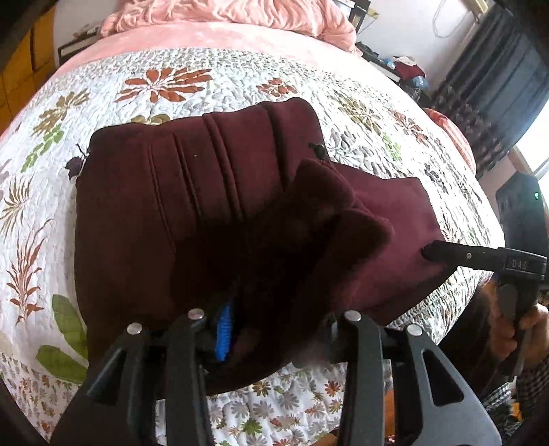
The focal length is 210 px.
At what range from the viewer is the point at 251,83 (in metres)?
0.310

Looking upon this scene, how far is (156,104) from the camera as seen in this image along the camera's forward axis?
0.726ft

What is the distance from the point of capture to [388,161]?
0.312 m

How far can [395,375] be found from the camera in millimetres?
55

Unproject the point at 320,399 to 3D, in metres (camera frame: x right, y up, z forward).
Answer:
(0.034, -0.132, 0.116)

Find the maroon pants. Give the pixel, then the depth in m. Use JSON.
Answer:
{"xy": [192, 213], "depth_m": 0.118}

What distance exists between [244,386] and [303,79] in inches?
20.23

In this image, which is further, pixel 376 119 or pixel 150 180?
pixel 376 119

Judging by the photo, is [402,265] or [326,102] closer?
[402,265]

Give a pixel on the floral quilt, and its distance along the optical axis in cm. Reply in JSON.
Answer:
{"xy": [165, 75], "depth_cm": 26.3}

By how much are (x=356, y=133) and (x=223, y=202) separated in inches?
11.90

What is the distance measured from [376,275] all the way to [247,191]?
4.73 inches

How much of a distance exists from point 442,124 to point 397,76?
96.5 centimetres

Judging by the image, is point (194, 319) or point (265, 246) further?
point (265, 246)

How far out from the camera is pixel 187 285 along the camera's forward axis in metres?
0.120

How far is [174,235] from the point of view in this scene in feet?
0.382

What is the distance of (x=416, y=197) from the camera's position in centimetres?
22.8

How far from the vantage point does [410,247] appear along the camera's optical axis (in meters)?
0.182

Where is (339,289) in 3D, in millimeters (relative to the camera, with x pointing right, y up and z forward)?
(30, -30, 94)
